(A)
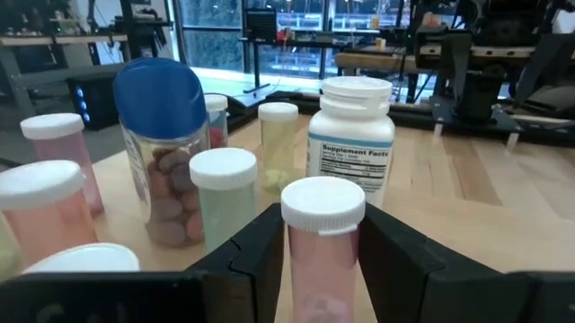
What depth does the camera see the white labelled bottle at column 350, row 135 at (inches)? 6.3 inches.
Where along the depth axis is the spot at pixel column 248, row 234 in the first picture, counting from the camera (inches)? 3.1 inches.
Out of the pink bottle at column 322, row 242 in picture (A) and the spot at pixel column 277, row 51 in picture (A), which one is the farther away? The spot at pixel column 277, row 51 in picture (A).
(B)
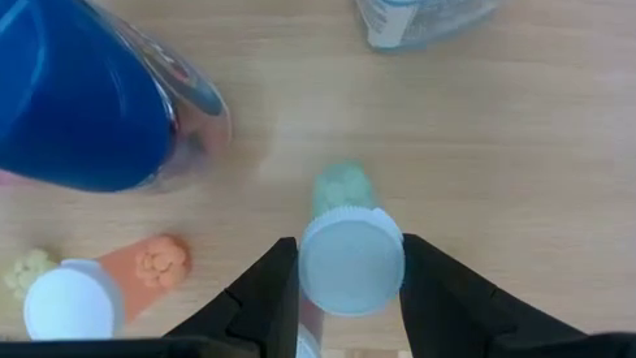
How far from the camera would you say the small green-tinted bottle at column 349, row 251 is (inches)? 3.9 inches.
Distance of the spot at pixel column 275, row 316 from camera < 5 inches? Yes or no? Yes.
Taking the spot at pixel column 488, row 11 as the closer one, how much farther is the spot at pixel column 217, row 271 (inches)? 1.1 inches.
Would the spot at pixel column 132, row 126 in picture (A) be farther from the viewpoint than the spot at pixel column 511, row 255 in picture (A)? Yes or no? No.
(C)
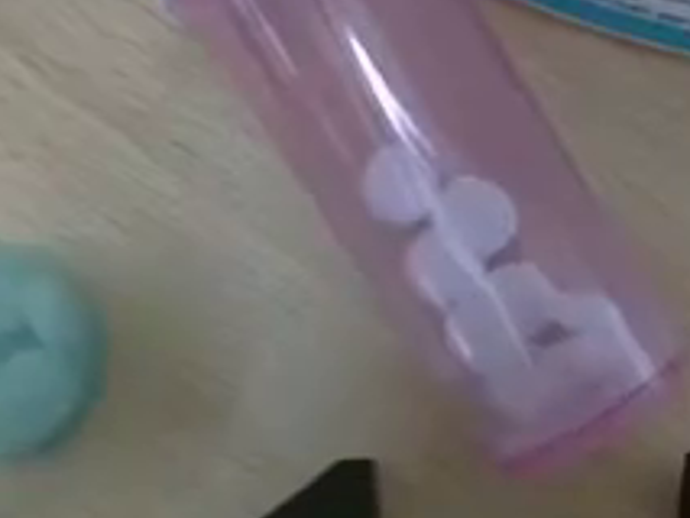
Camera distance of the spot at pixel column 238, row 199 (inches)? 4.5 inches.
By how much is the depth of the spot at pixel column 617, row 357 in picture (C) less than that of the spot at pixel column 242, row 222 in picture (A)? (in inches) 1.2 inches.
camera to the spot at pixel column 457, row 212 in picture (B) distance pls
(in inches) 6.4 inches.
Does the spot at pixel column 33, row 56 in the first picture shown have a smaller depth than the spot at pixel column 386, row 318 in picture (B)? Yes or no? No.
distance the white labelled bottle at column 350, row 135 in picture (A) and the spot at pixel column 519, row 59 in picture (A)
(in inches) 11.6 inches.
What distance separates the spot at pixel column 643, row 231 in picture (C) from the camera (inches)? 4.3 inches.
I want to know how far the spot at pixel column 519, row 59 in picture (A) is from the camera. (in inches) 12.7 inches.
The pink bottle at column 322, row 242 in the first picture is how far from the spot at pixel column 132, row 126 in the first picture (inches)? 3.8 inches.
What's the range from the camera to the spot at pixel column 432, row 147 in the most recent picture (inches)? 3.7 inches.
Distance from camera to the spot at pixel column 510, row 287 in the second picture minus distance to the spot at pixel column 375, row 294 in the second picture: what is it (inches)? 2.5 inches.
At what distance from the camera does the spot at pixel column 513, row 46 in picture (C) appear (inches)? 4.4 inches.
